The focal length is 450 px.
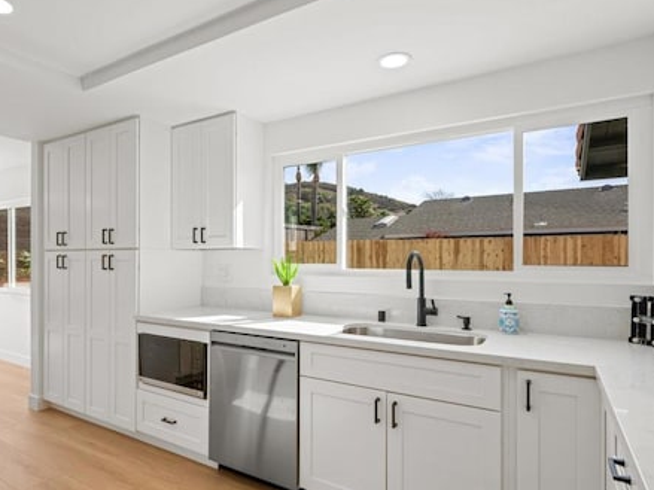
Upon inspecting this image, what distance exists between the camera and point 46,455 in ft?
8.95

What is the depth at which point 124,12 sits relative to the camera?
1978 mm

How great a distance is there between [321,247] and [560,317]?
151cm

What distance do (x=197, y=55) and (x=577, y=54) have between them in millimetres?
1869

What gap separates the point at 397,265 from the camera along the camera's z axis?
2.93 meters

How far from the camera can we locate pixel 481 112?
8.60ft

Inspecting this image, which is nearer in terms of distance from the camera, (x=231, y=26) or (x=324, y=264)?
(x=231, y=26)

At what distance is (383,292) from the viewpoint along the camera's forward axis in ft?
9.40

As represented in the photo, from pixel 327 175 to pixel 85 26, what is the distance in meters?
1.69

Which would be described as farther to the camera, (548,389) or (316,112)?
(316,112)

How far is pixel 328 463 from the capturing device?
2243 millimetres

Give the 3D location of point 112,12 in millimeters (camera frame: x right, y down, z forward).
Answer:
(-953, -1024, 1975)

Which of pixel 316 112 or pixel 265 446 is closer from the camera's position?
pixel 265 446

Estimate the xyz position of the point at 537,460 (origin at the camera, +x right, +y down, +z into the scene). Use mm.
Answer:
(811, 847, 1807)

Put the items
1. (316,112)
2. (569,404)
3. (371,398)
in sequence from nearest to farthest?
1. (569,404)
2. (371,398)
3. (316,112)

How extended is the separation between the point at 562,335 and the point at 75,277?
3.34 metres

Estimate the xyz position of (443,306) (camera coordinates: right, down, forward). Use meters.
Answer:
(0.66, 0.36, 2.67)

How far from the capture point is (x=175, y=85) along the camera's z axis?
260cm

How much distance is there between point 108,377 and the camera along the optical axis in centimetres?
316

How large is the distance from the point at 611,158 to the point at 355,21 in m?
1.45

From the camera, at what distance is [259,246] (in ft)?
10.9

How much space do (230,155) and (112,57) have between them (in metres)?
0.95

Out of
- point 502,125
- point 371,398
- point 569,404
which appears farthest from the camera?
point 502,125
